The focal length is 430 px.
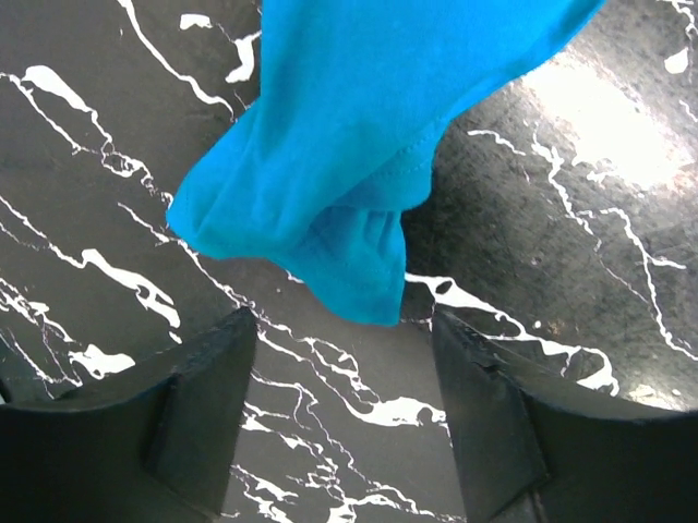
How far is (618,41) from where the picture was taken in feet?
0.40

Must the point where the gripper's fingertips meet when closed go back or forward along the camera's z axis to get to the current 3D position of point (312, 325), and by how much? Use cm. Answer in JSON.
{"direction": "forward", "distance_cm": 2.9}

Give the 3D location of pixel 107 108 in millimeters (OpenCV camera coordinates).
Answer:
(-92, -60, 160)

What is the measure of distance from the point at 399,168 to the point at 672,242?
3.87 inches

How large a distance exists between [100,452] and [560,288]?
0.15 meters

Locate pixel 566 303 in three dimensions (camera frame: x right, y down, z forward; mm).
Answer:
(79, 14, 154)

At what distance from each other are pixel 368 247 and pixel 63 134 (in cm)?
13.1

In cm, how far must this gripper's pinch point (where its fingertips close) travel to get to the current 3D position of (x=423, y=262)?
3.7

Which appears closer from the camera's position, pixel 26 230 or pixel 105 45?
pixel 105 45

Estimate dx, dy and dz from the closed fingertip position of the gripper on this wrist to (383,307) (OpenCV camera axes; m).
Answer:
(0.014, -0.004, 0.003)

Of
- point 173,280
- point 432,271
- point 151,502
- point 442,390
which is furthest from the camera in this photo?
point 173,280

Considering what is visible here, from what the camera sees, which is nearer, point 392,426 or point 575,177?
point 575,177

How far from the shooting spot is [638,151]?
0.13 metres

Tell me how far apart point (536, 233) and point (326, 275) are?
0.07m

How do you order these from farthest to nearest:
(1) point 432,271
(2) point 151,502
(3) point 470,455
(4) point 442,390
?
(1) point 432,271 → (4) point 442,390 → (3) point 470,455 → (2) point 151,502

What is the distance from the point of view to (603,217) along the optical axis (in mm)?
141

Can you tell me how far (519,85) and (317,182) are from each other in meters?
0.07

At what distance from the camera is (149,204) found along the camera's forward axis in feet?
0.56

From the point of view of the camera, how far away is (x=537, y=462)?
0.230 ft

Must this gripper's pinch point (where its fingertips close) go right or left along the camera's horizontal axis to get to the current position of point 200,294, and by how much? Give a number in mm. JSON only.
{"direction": "left", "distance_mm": 63}

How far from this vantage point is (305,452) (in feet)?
0.68

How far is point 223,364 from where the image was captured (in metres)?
0.11

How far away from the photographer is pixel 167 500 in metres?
0.08

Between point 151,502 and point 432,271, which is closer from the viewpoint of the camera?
point 151,502

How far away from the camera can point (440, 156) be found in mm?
143

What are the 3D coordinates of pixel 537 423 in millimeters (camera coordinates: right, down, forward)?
(31, 26, 70)

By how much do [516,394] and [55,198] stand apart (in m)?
0.19
